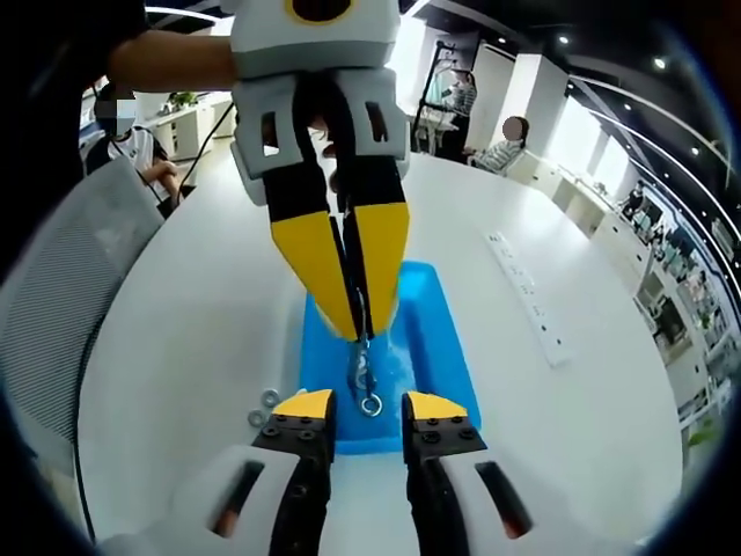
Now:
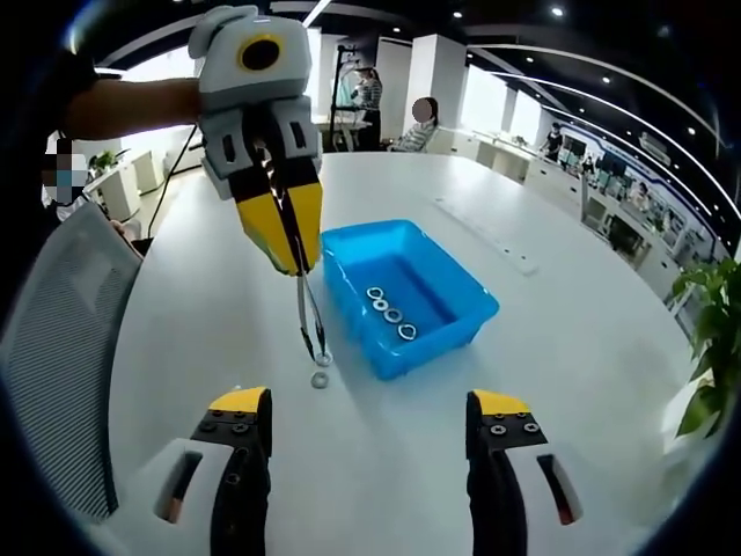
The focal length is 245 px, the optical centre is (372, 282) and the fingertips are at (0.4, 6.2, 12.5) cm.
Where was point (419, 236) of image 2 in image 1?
[437, 288]
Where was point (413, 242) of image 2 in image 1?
[429, 294]
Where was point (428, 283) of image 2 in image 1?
[428, 351]
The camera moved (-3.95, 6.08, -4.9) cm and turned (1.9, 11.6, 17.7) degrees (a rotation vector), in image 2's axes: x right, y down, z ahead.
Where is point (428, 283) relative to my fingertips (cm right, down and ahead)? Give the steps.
Same point in image 1: (428, 351)
Lens distortion: small
Corrected for the turn = (428, 351) rotated by (-1.9, -11.6, -17.7) degrees = (397, 345)
Shift in y = 345 - 283 = 62 px
Pixels from centre = 345 - 282 = 63 px
Depth = (focal length × move down - pixels from centre × move ahead) / shift = (245 × 6.08 - 63 × (-4.9)) / 62 = (1489.6 - (-308.7)) / 62 = 1798.3 / 62 = 29.0 cm
Right of the camera ≈ 6.8 cm
Down from the camera ≈ 0.0 cm
From the fingertips = (right, down, depth) - fingertips = (6.8, 0.0, 29.0) - (0.4, 6.2, 12.5) = (6.4, -6.2, 16.5) cm
Between the fingers? no
